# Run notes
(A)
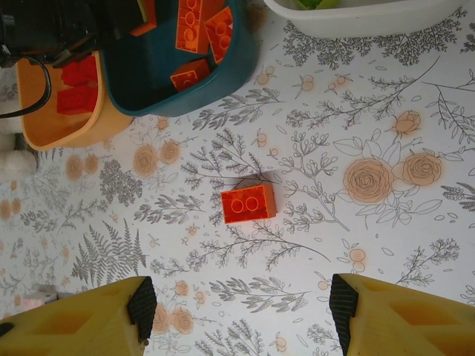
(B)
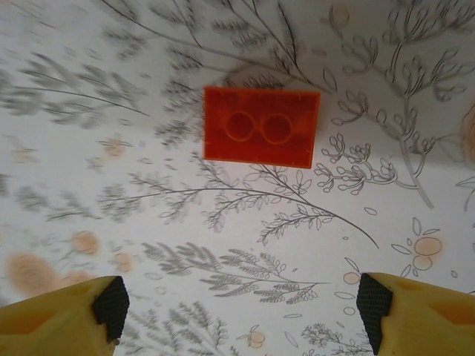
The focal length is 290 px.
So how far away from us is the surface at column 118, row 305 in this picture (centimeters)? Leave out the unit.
8.7
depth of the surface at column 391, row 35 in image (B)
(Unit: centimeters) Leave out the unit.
12.3
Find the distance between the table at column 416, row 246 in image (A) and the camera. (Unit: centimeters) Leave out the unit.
23.1
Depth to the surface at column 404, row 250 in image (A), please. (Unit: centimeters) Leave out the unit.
23.5
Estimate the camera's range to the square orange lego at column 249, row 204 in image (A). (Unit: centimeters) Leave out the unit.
27.6
